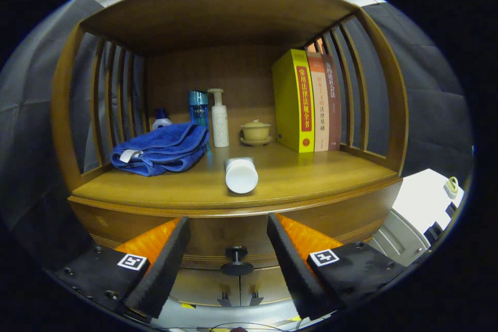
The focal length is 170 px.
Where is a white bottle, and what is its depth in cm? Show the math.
Location: (240, 175)
Opposite edges: (225, 176), (258, 176)
Size in pixels = 258 − 225 = 33 px
Physical size ≈ 3.6 cm
Distance from the camera = focal length × physical size / size in pixels = 170 × 3.6 / 33 = 18.5 cm
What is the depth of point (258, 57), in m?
0.434
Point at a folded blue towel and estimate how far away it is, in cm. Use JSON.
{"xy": [161, 149], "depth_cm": 27.0}
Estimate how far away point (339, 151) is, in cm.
32.8
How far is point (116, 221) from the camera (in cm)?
16.8
